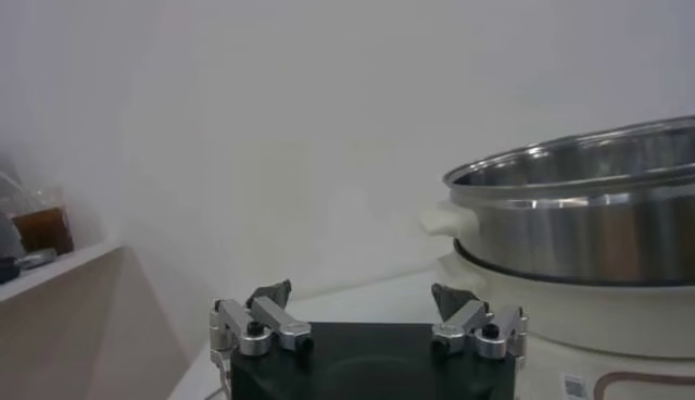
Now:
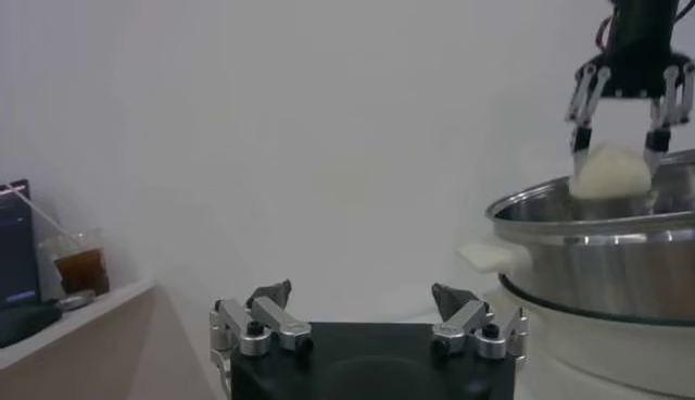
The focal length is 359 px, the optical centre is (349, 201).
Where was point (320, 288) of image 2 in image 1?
[290, 252]
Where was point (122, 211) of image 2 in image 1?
[84, 169]
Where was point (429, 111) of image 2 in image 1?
[403, 75]
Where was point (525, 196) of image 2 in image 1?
[485, 164]
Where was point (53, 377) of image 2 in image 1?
[18, 335]
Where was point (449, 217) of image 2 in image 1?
[419, 184]
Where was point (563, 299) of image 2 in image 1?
[509, 261]
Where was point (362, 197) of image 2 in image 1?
[332, 161]
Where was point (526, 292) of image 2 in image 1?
[474, 256]
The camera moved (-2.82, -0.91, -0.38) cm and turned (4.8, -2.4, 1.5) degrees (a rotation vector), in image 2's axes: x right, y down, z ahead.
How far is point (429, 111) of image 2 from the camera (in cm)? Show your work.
Same point in image 1: (403, 75)
Lens distortion: small
With the camera's turn undone = (403, 75) rotated by (-4.8, 2.4, -1.5) degrees = (414, 106)
Parallax in x = 414 − 429 = -15 px
Pixels from centre = 414 − 349 = 65 px
Depth = (focal length × move right − pixels from centre × move ahead) ÷ parallax = (359 × (-2.82) − 65 × (-0.38)) ÷ (-15) = (-1012.38 − (-24.7)) ÷ (-15) = -987.68 ÷ (-15) = 65.8 cm
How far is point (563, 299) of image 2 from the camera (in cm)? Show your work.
Same point in image 1: (509, 261)
Lens distortion: small
With the camera's turn undone = (509, 261) rotated by (-4.8, 2.4, -1.5) degrees = (532, 289)
Parallax in x = 532 − 563 = -31 px
Pixels from centre = 532 − 349 = 183 px
Depth = (focal length × move right − pixels from centre × move ahead) ÷ parallax = (359 × (-2.82) − 183 × (-0.38)) ÷ (-31) = (-1012.38 − (-69.54)) ÷ (-31) = -942.84 ÷ (-31) = 30.4 cm
